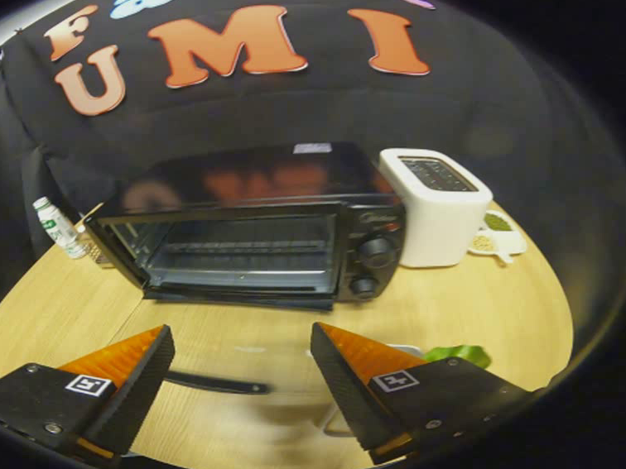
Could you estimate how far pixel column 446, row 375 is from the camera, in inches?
Roughly 3.2 inches from the viewpoint.
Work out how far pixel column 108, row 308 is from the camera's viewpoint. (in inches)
Close to 14.2 inches.
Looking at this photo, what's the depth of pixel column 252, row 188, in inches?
Looks like 11.0 inches.
